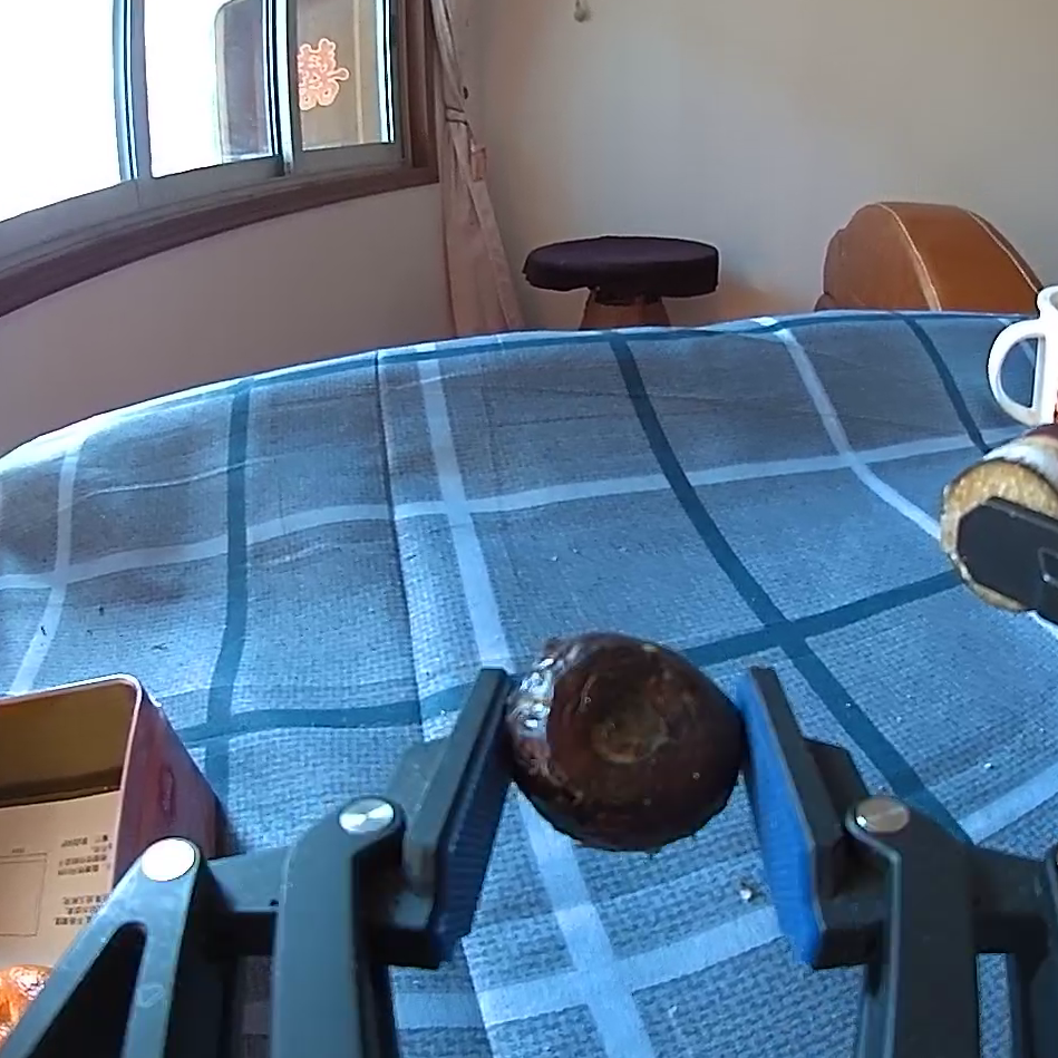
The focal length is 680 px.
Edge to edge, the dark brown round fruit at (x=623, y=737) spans four centimetres.
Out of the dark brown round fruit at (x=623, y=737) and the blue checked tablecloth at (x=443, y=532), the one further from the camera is the blue checked tablecloth.
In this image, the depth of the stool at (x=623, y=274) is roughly one hundred eighty-nine centimetres.
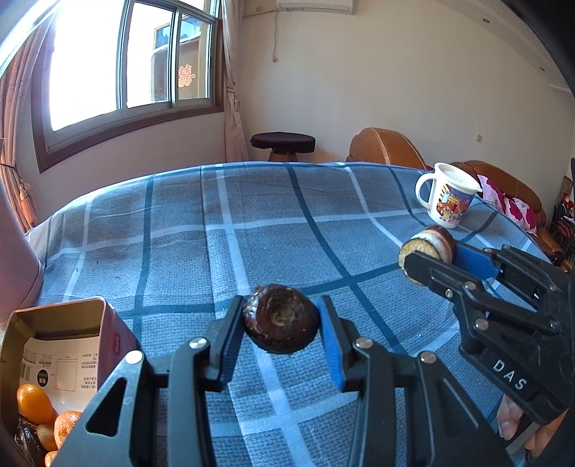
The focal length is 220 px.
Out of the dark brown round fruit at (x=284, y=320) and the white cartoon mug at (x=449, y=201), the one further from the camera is the white cartoon mug.
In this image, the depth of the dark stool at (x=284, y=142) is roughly one hundred seventy-six centimetres.
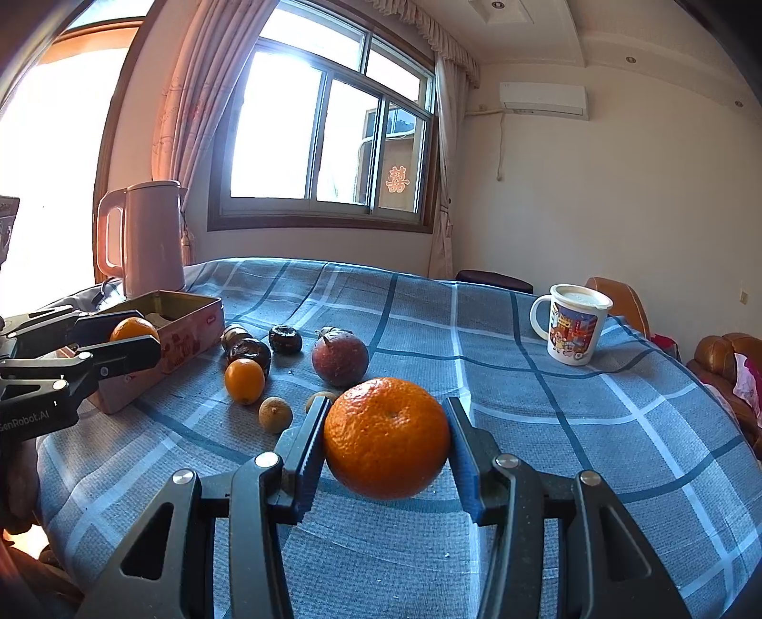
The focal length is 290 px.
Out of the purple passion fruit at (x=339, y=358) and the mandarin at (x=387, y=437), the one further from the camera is the purple passion fruit.
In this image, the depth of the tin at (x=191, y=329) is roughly twenty-six centimetres.
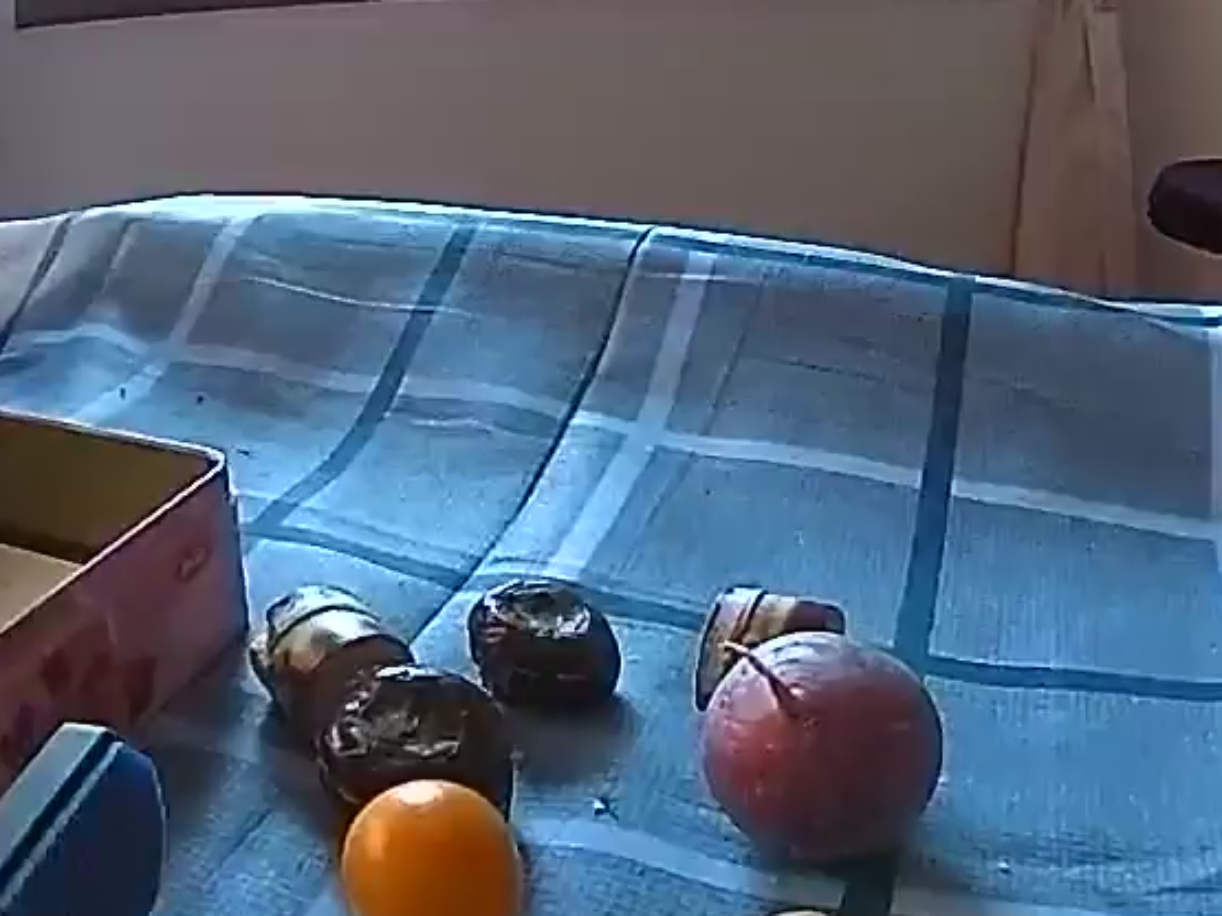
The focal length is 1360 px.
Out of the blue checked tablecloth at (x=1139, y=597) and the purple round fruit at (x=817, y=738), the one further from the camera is the blue checked tablecloth.
